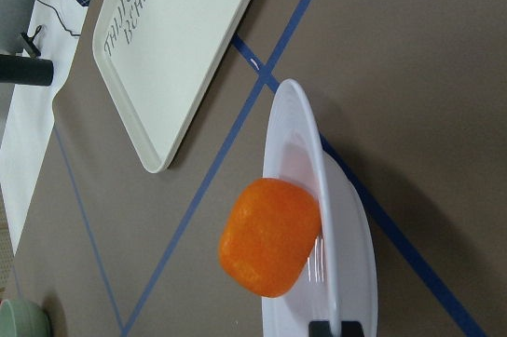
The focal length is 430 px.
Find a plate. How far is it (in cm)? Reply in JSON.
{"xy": [334, 290], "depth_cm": 14.7}
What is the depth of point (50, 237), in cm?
74.3
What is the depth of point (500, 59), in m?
0.23
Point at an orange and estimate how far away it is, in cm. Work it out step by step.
Pixel: (272, 229)
Edge pixels: (244, 287), (292, 184)
Apparent size = √((292 - 244)² + (287 - 184)²) = 114 px
Real size ≈ 5.5 cm
Depth = focal length · real size / apparent size = 430 · 5.5 / 114 = 20.7 cm
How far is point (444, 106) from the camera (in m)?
0.25
